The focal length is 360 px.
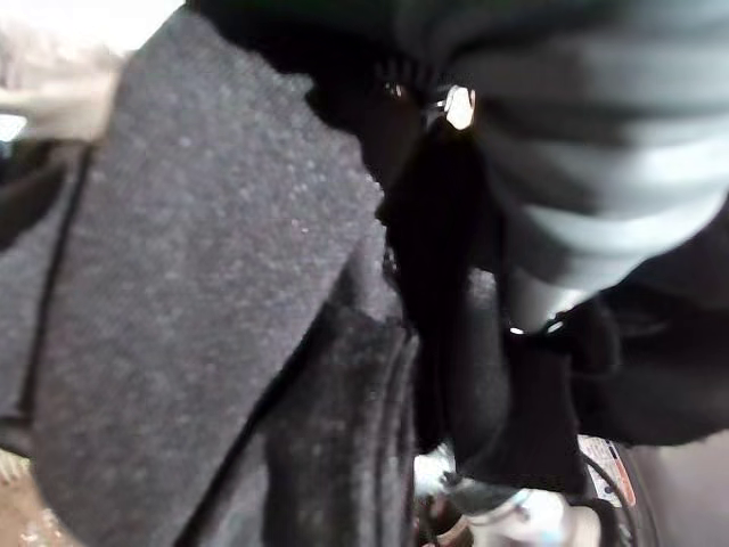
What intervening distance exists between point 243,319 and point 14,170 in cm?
7.5

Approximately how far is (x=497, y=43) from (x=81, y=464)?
0.275ft

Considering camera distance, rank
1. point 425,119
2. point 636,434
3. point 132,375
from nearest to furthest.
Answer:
1. point 132,375
2. point 425,119
3. point 636,434

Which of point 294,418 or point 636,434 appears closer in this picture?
point 294,418

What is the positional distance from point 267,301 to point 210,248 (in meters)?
0.01

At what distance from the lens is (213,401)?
0.06 m

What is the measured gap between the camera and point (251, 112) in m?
0.06

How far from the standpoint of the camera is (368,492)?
0.06m

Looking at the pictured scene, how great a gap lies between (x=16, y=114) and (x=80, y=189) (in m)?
0.06

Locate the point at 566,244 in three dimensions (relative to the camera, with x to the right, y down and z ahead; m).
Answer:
(0.034, -0.009, 0.063)

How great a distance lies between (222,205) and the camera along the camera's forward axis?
0.06m

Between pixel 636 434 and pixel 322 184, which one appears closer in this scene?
pixel 322 184

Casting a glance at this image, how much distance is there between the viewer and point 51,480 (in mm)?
52

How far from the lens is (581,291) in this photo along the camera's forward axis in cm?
7.4

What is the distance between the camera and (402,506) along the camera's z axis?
0.213 feet

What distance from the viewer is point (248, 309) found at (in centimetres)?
6.1

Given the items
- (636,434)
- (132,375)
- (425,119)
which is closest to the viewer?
(132,375)

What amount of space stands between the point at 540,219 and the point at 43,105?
11.9 cm

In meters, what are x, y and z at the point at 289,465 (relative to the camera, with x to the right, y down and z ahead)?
(-0.014, 0.030, 0.062)

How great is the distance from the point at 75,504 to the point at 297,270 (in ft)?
0.15

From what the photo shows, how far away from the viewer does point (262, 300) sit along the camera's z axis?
0.201ft

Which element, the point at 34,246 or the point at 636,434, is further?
the point at 636,434

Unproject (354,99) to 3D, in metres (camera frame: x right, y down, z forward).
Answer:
(-0.003, -0.034, 0.063)
